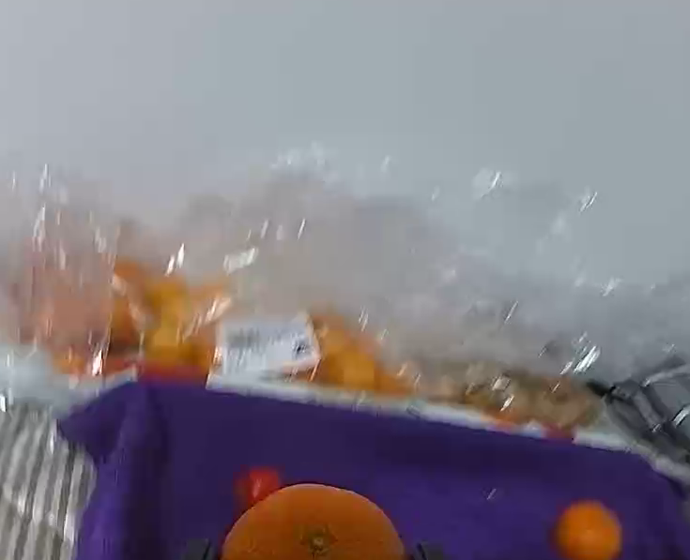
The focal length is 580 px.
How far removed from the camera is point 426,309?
1.265ft

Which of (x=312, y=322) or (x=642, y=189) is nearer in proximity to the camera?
(x=312, y=322)

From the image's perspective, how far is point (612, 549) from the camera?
10.40 inches

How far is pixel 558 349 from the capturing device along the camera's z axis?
0.380 metres

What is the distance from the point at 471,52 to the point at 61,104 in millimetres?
279

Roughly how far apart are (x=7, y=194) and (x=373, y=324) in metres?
0.238

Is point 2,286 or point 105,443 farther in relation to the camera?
point 2,286

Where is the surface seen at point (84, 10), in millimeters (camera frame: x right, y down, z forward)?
(-159, -182, 317)

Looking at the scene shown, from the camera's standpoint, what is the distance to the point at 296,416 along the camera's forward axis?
0.277 metres

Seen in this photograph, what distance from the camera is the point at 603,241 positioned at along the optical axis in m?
0.488

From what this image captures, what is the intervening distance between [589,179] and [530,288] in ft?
0.430

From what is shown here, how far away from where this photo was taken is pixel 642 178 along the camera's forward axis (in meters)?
0.468

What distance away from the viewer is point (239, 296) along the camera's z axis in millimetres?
339

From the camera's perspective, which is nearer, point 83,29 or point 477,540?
point 477,540

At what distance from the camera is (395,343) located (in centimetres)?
36.8

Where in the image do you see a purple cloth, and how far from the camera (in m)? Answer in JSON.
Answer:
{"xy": [418, 454], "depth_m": 0.298}

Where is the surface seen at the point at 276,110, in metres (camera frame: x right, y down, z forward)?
(-0.044, -0.116, 0.379)

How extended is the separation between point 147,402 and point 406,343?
0.590ft
